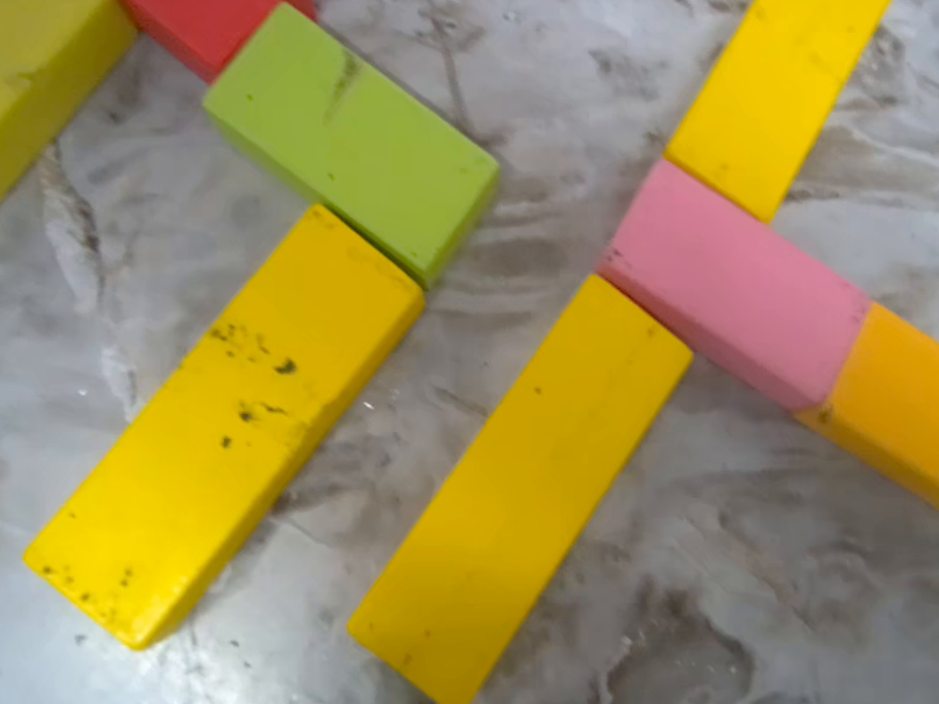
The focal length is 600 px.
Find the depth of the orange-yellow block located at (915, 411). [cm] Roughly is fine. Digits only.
14
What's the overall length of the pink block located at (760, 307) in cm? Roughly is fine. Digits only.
6
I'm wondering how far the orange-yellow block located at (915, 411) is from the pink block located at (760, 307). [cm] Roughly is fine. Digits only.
4
